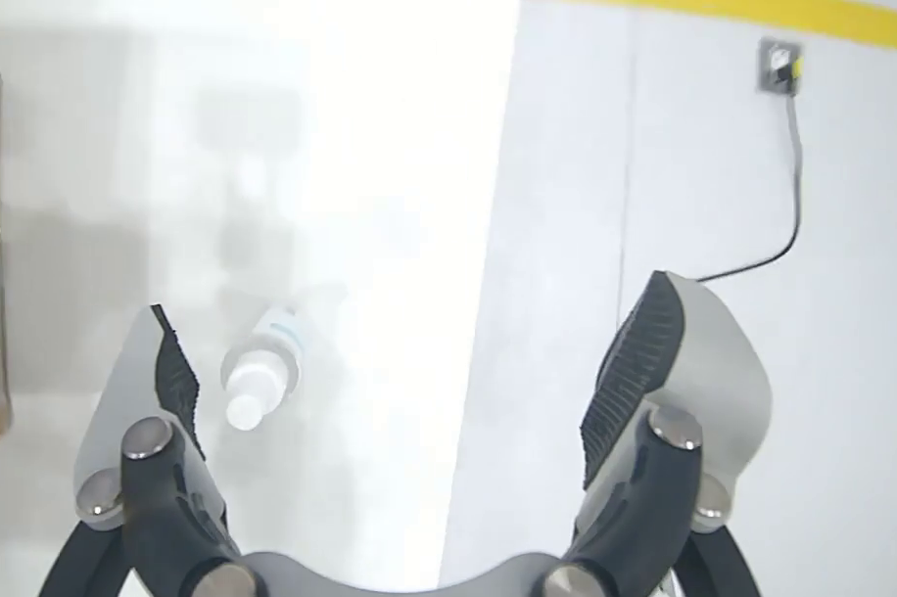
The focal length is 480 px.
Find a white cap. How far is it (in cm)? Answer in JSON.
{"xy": [255, 386], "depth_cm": 20.9}
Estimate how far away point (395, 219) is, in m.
0.325
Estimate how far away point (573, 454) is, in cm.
98.1
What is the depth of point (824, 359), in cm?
110.1
